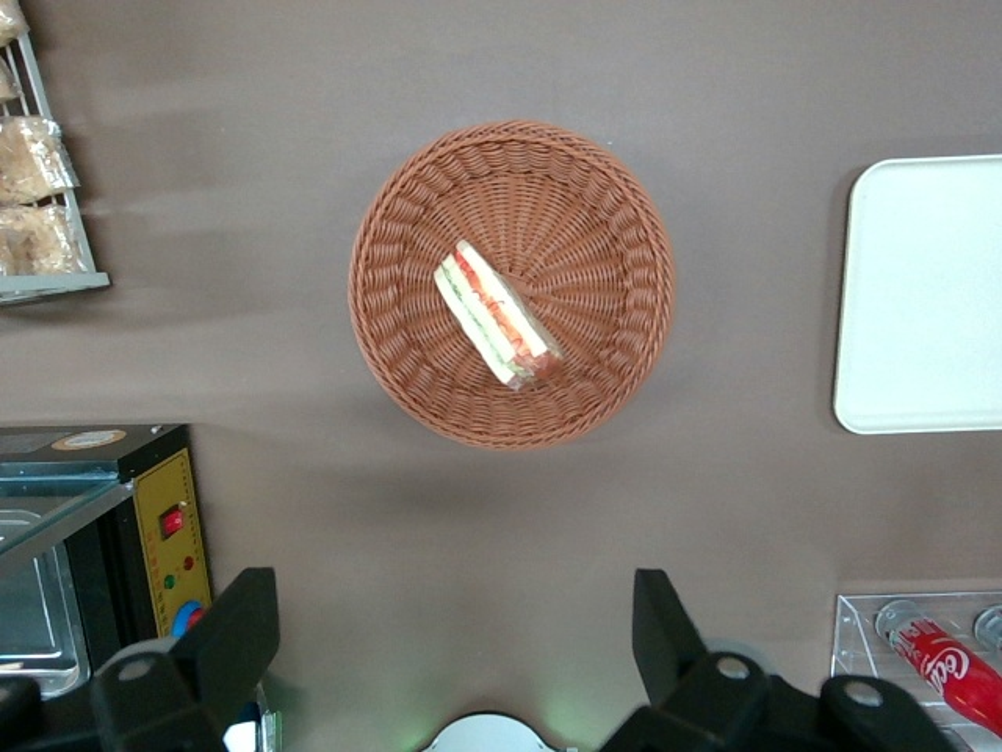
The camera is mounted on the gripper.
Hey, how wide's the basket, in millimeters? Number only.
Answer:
292
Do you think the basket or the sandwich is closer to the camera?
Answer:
sandwich
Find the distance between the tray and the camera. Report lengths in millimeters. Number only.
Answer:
590
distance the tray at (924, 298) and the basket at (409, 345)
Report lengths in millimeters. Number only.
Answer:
507
